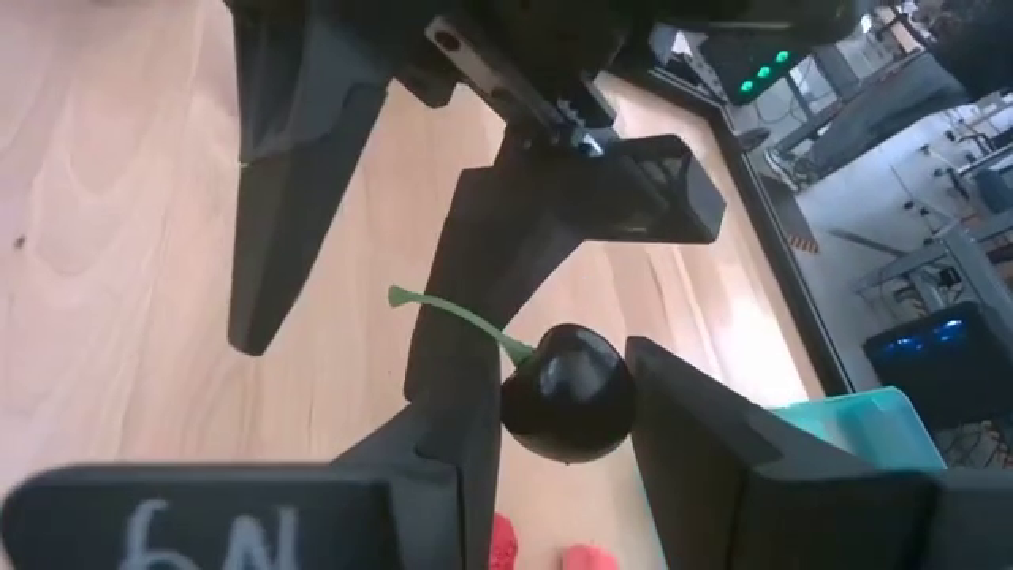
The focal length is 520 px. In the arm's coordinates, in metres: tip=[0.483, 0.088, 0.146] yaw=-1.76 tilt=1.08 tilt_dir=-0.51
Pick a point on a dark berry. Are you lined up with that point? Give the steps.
Dark berry: pixel (565, 393)
Where the gripper would land if it went straight down: (556, 370)
Gap right in the picture ≈ -0.004 m
Gap up in the picture ≈ -0.010 m
Picture right, in the arm's axes = (cos(yaw), sin(yaw)) = (cos(-1.76), sin(-1.76)) = (-0.188, -0.982)
Picture up, in the arm's axes = (-sin(yaw), cos(yaw)) = (0.982, -0.188)
Move = gap right · picture right + gap up · picture up = -0.004 · (-0.188, -0.982) + (-0.010) · (0.982, -0.188) = (-0.009, 0.006) m
New position = tip + move = (0.483, 0.088) + (-0.009, 0.006) = (0.474, 0.094) m
Length of the move = √((-0.009)² + 0.006²) = 0.011 m
Lined up (within 0.02 m)? 0.011 < 0.02, so yes
